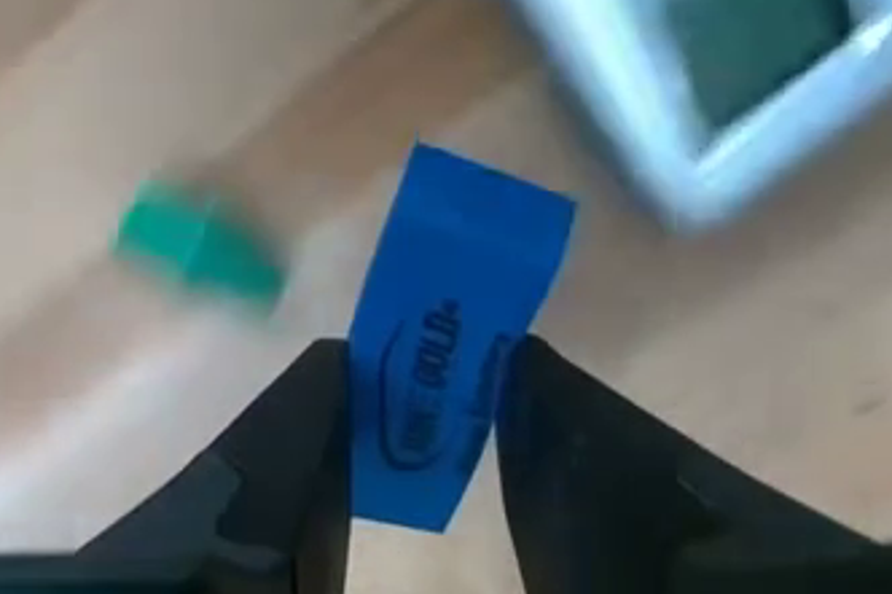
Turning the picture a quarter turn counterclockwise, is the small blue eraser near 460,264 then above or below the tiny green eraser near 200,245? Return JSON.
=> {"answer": "above"}
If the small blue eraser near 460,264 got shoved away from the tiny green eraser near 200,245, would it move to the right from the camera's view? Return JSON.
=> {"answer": "yes"}
